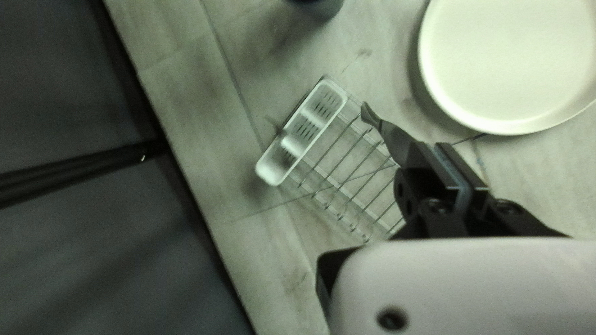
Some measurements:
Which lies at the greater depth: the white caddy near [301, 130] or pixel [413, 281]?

white caddy near [301, 130]

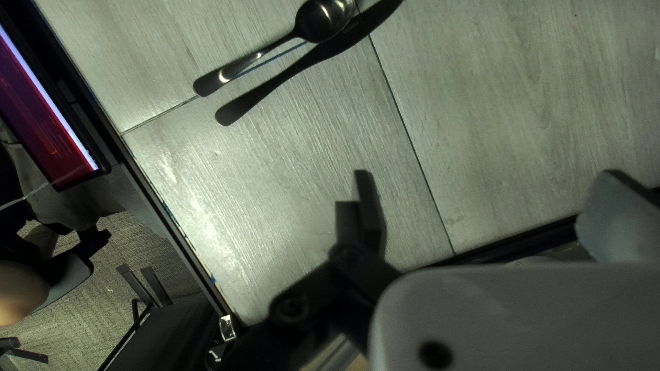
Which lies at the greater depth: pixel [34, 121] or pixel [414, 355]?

pixel [34, 121]

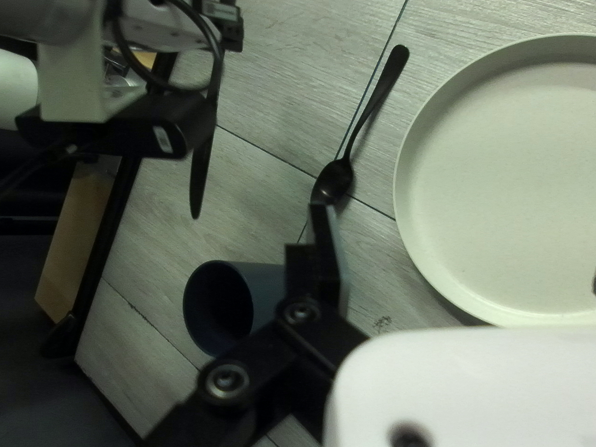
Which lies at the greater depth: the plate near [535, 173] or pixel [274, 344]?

plate near [535, 173]

